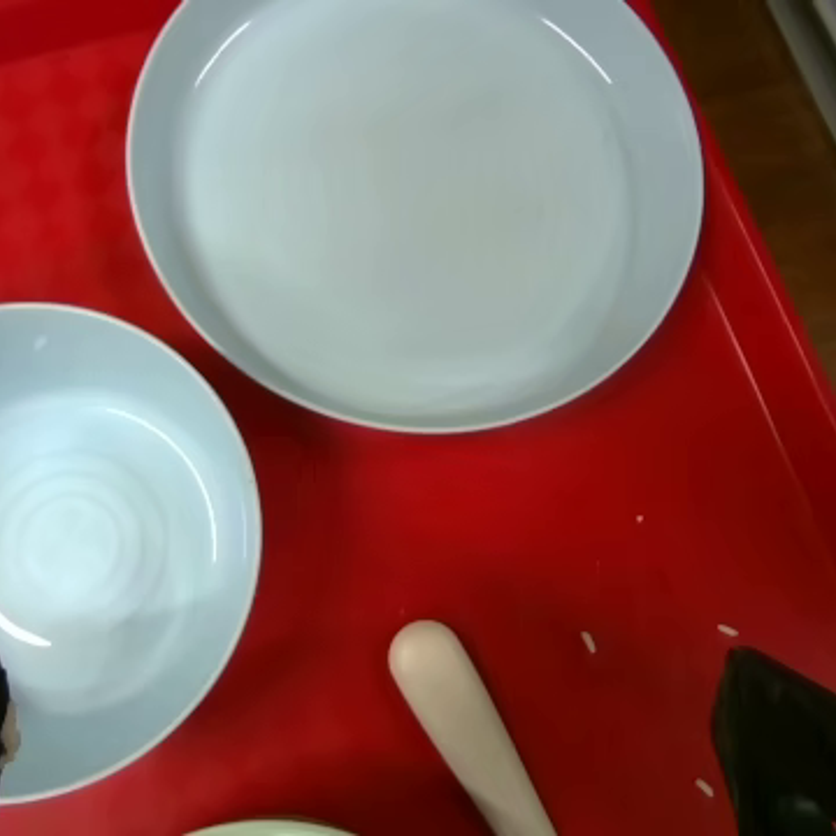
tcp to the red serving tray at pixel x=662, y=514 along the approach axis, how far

~0.133 meters

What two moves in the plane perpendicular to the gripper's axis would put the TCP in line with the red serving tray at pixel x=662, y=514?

0.095 meters right; 0.061 meters down

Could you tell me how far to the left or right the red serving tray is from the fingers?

0.095 meters right

